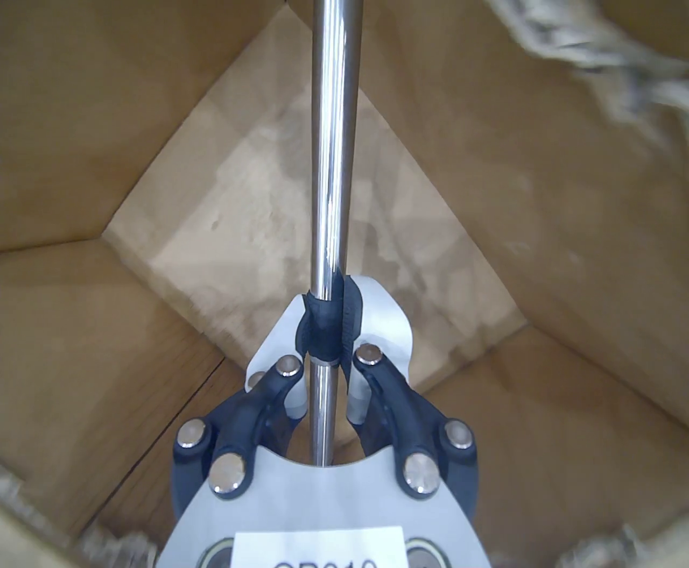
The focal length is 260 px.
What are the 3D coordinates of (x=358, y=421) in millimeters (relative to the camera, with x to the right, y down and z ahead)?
(6, 47, 88)

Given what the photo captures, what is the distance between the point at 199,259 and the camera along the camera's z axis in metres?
0.207

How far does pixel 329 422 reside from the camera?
5.32 inches

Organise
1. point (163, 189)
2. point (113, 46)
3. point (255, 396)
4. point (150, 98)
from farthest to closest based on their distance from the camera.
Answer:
point (163, 189), point (150, 98), point (113, 46), point (255, 396)

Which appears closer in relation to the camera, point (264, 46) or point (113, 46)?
point (113, 46)

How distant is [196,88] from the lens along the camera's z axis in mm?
166

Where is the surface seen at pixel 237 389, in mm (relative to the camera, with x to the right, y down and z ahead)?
(-85, 89, 212)

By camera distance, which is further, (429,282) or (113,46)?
(429,282)

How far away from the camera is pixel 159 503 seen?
0.126m

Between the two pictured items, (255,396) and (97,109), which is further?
(97,109)

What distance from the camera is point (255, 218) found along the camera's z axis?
0.197 meters

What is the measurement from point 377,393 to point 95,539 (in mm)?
141

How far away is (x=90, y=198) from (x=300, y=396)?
0.676 feet

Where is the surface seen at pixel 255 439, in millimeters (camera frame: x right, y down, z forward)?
(-22, 40, 65)

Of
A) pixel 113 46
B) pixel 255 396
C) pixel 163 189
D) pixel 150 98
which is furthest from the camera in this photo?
pixel 163 189

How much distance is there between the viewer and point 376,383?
78 millimetres

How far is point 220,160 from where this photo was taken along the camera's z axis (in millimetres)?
186

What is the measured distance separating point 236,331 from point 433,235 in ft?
0.588

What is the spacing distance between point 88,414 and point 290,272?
5.63 inches

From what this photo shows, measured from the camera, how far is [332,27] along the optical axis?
0.073 metres

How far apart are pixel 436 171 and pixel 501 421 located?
0.167 meters

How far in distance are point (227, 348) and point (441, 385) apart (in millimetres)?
190

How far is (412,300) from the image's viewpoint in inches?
8.27
